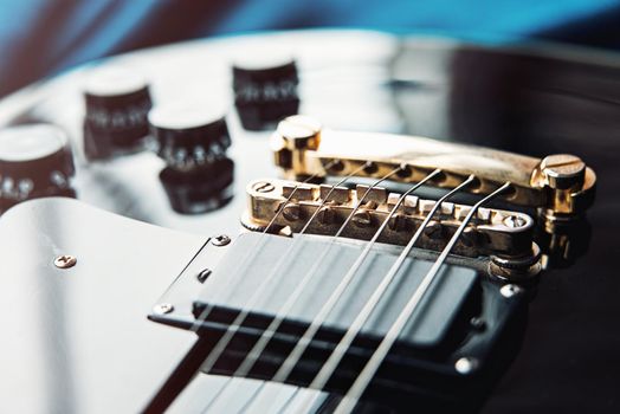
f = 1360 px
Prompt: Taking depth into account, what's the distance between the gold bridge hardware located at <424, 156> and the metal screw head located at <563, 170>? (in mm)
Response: 42 mm.

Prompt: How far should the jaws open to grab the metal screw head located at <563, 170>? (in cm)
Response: 1.3 cm.

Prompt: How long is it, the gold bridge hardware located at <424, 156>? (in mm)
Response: 97 mm.

